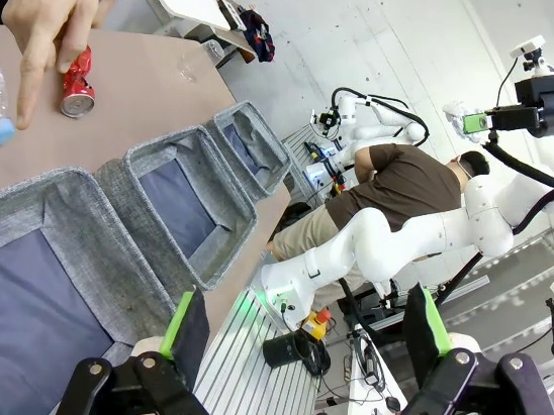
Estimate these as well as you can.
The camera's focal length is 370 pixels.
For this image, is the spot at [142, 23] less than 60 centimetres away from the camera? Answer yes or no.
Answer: no
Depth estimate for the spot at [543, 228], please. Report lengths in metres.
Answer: about 3.358 metres
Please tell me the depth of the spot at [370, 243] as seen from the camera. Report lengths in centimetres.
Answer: about 91.2 centimetres
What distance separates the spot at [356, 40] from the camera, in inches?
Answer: about 126.9 inches
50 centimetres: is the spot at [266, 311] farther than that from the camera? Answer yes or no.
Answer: yes
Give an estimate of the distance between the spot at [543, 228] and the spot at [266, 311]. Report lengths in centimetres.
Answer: about 381.2 centimetres
